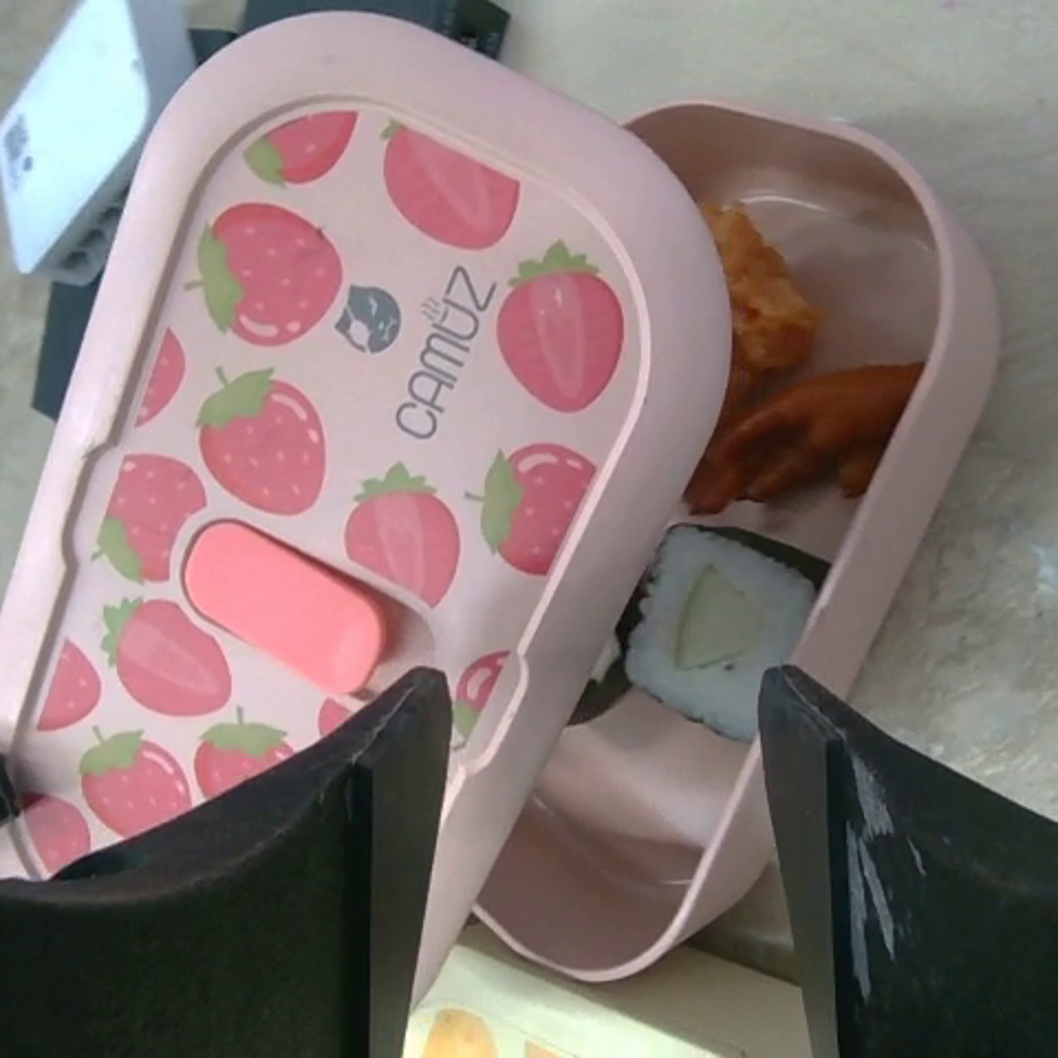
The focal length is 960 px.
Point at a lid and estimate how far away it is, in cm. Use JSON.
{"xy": [389, 417], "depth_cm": 15.5}
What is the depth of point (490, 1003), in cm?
21.8
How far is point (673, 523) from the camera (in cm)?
23.3
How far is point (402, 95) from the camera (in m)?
0.141
